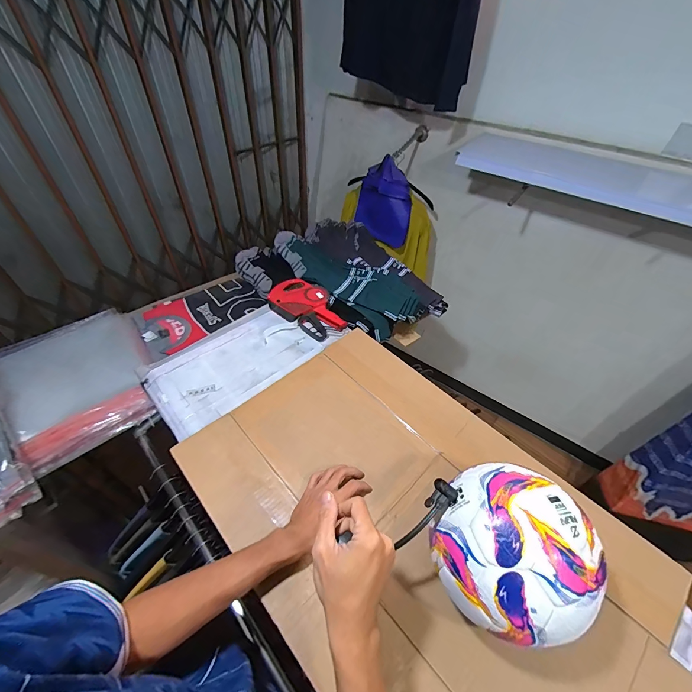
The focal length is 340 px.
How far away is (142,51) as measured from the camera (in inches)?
56.84

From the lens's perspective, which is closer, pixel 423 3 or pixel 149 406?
pixel 149 406

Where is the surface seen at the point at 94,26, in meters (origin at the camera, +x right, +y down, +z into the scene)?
(-0.986, -1.251, 1.324)

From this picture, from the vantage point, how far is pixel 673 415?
145.4 centimetres

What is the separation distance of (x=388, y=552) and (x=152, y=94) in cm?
207.2

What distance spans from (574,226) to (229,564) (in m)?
1.672

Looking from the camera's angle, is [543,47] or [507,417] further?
[507,417]

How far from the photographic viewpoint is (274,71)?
1.794 metres

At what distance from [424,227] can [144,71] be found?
142.3 cm

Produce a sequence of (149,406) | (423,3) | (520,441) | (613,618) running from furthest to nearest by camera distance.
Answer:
(520,441) > (423,3) > (149,406) > (613,618)

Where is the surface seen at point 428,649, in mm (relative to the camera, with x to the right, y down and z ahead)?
(115, 422, 471)

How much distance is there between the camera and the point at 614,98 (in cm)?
123.0

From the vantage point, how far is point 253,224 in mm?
2221

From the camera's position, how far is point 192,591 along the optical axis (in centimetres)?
43.7

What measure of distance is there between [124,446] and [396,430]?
1.018 metres

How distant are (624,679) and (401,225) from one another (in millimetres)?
1475

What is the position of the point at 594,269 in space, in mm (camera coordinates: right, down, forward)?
(1071, -327, 1455)

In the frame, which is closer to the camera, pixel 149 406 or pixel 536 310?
pixel 149 406

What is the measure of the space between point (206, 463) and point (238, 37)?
197.8 centimetres

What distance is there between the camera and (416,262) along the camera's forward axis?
62.89 inches

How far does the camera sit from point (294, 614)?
19.40 inches

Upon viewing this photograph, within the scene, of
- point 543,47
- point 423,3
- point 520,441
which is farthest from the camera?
point 520,441

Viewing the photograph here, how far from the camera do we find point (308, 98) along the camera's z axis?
6.245 feet
